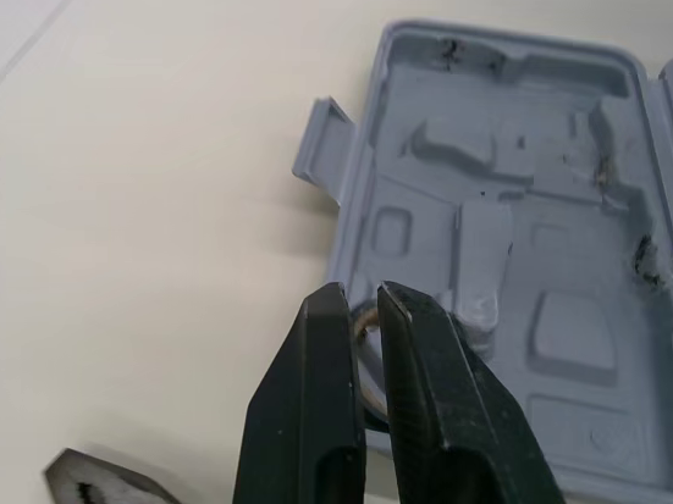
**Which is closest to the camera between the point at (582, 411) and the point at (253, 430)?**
Going with the point at (253, 430).

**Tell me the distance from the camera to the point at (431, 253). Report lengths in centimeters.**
I'd estimate 17.9 centimetres.

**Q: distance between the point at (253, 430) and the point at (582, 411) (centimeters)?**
My estimate is 12.9 centimetres.

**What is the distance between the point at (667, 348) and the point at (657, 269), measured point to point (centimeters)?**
2.8 centimetres

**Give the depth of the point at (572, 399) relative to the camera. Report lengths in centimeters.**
The camera is 15.4 centimetres from the point at (572, 399).

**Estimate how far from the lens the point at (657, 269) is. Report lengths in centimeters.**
17.0 centimetres from the camera.

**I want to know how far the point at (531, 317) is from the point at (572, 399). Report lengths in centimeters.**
Straight line: 2.9 centimetres.

